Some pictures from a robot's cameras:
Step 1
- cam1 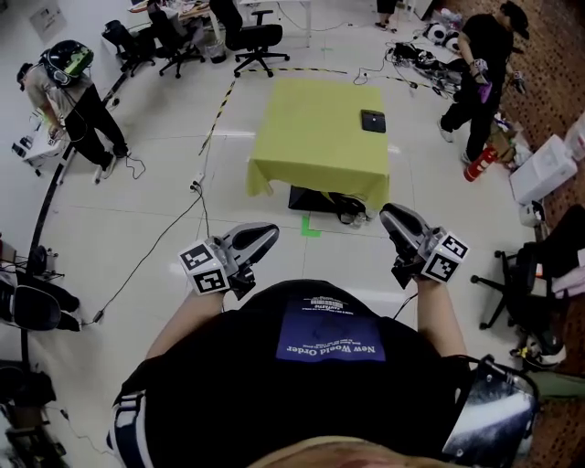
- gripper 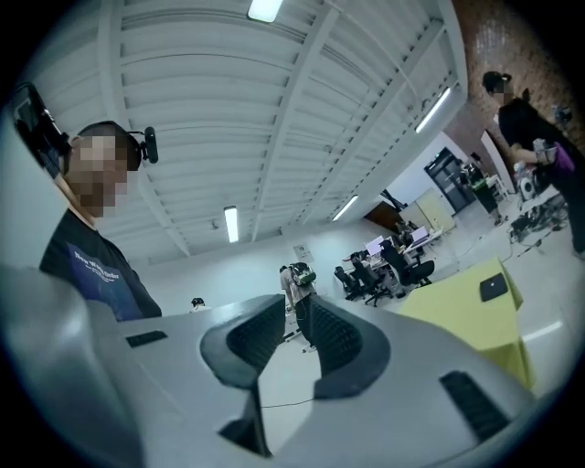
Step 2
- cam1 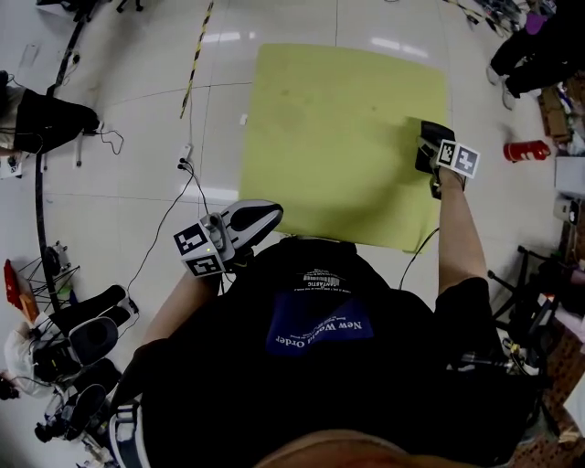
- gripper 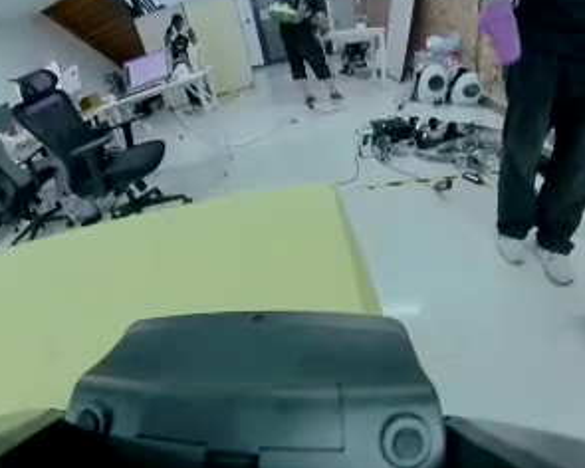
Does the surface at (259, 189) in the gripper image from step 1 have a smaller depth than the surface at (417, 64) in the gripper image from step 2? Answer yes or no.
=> yes
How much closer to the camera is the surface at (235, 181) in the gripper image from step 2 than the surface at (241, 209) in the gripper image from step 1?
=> 0.61 m
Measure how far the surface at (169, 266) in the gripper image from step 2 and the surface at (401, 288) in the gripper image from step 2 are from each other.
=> 1.16 m
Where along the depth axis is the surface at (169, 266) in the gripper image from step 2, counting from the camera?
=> 0.27 m
